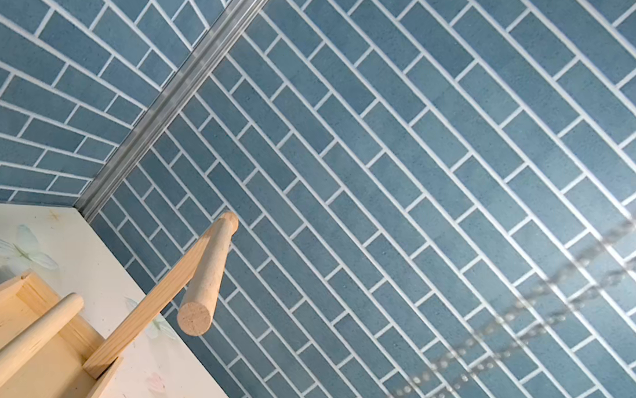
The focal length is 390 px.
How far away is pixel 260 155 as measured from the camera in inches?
28.32

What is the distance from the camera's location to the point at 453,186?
70.5 cm

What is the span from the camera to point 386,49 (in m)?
0.716

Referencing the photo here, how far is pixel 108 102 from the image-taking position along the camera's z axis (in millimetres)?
595

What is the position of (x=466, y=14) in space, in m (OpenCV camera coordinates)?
(0.203, -0.243, 0.713)

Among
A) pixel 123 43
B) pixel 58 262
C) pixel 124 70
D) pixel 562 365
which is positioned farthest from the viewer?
pixel 562 365

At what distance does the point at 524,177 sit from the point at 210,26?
0.548 metres

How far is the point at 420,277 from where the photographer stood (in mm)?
703

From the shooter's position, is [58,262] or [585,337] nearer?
[58,262]

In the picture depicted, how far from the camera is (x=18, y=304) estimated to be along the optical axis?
1.193ft

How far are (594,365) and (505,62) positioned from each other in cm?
45.1

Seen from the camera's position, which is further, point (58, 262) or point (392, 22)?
point (392, 22)

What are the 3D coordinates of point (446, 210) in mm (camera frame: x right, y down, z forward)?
(195, 26, 704)

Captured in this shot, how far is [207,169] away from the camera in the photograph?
2.368 feet

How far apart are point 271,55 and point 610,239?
57.8 centimetres

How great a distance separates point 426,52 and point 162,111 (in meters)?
0.442

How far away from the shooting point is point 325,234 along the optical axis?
711mm
